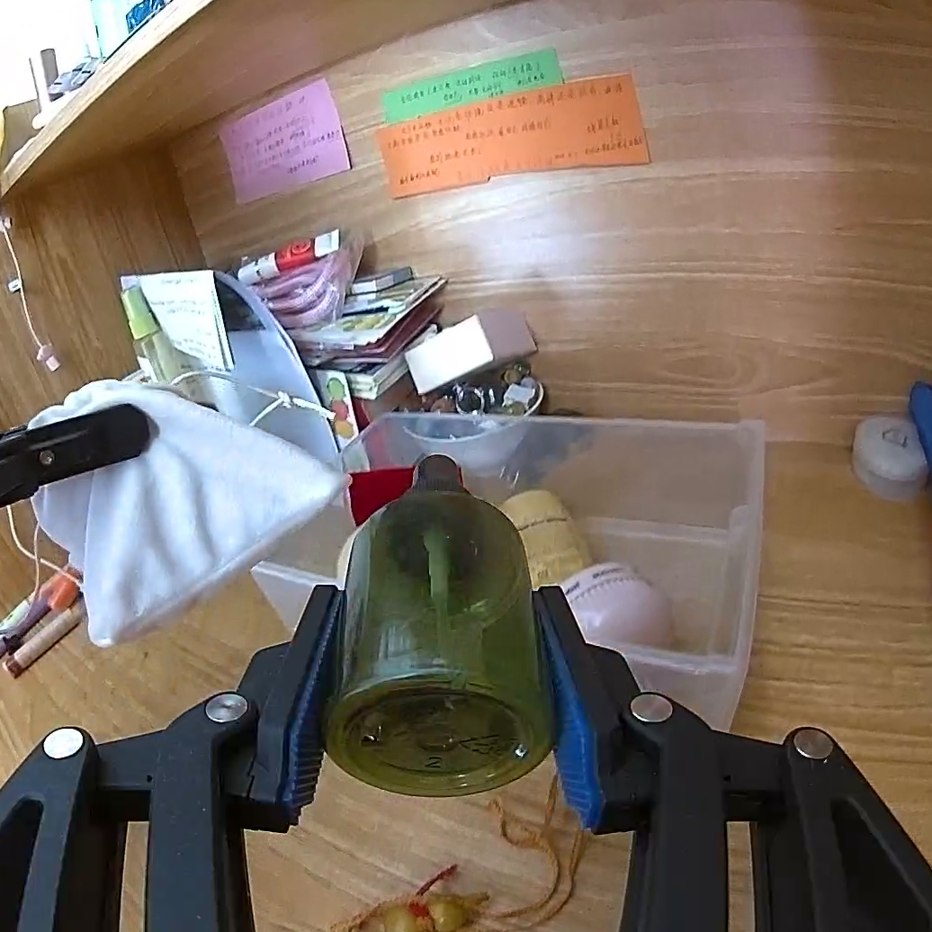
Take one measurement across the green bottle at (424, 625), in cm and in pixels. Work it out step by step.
Physical span ~ 3.5 cm
Endpoints: (345, 625), (534, 625)
Apparent span = 534 - 345 = 189 px
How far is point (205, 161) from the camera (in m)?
0.476
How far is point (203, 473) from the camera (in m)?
0.175
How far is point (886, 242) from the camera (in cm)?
24.7
